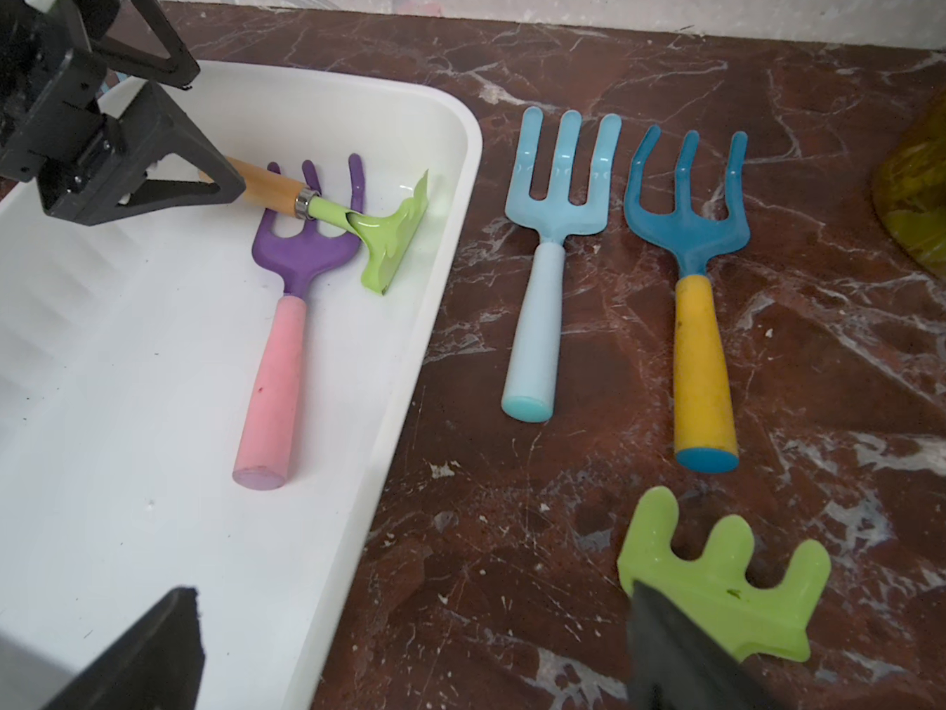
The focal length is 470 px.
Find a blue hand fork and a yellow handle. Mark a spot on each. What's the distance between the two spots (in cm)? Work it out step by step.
Blue hand fork: at (698, 238), depth ≈ 28.8 cm
Yellow handle: at (707, 441), depth ≈ 21.5 cm
Offset across the image ≈ 10.8 cm
Depth offset = 28.8 − 21.5 = 7.3 cm
Straight-line distance = √(offset across the image² + depth offset²) = √(10.8² + 7.3²) = 13.0 cm
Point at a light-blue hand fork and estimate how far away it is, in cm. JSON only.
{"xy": [557, 218], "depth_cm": 30.5}
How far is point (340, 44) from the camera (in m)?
0.44
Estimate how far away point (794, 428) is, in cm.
23.7
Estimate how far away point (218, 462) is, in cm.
25.0
